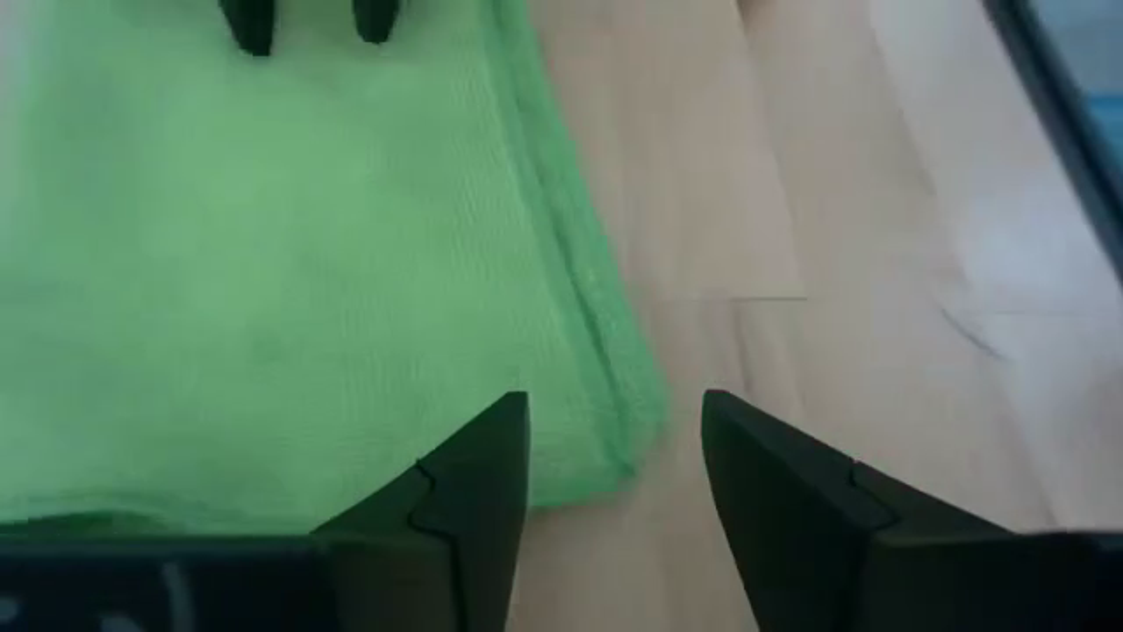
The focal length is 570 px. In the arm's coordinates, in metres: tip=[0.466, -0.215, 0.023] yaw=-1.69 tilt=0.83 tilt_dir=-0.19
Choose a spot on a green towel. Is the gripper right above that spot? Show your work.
Green towel: at (306, 260)
Going straight down, the gripper lands at: (601, 452)
Error right in the picture ≈ -0.076 m
Error up in the picture ≈ 0.047 m
Picture right, in the arm's axes = (cos(yaw), sin(yaw)) = (cos(-1.69), sin(-1.69)) = (-0.119, -0.993)
Picture up, in the arm's axes = (-sin(yaw), cos(yaw)) = (0.993, -0.119)
Move = error right × picture right + error up × picture up = -0.076 × (-0.119, -0.993) + 0.047 × (0.993, -0.119) = (0.056, 0.070) m
New position = tip + move = (0.466, -0.215) + (0.056, 0.070) = (0.522, -0.145) m
Distance to move = √(0.056² + 0.070²) = 0.090 m
Lined up (within 0.02 m)? 0.090 ≥ 0.02, so no
